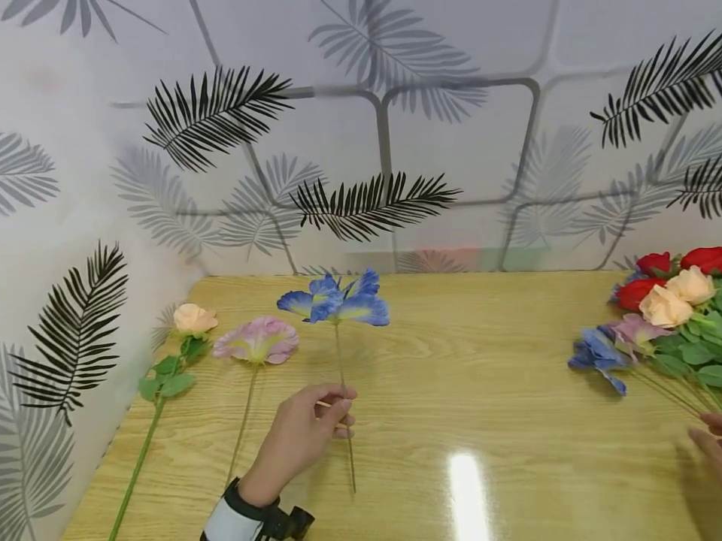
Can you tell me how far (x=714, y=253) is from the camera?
57.4 cm

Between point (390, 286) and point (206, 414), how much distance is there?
386 millimetres

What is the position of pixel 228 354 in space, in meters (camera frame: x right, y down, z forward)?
(-0.206, 0.144, 0.612)

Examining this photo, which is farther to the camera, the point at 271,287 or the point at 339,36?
the point at 271,287

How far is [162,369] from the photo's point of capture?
647 mm

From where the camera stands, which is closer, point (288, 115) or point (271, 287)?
point (288, 115)

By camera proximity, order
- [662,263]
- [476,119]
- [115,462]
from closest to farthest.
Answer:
[476,119] → [115,462] → [662,263]

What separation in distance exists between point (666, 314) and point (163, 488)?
72.4cm

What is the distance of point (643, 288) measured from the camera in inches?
23.26

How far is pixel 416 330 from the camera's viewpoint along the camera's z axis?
2.168 ft

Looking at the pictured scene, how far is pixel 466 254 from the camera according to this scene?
0.697 meters

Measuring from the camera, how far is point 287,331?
2.054ft

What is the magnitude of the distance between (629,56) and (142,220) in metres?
0.714

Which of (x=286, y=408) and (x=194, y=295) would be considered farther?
(x=194, y=295)

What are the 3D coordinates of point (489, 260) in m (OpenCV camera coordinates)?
(0.236, -0.020, 0.706)

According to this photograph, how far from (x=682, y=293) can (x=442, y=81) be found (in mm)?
467

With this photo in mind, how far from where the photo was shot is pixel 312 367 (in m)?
0.625

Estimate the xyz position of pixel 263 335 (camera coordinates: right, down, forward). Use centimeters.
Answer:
(-15.4, 11.5, 62.2)

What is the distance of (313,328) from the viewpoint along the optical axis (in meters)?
0.691

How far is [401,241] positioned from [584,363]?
1.165ft

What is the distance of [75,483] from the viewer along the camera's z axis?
50.2 cm

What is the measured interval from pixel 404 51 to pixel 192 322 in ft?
1.824

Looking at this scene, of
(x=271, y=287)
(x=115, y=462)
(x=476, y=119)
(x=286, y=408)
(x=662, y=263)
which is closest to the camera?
(x=286, y=408)
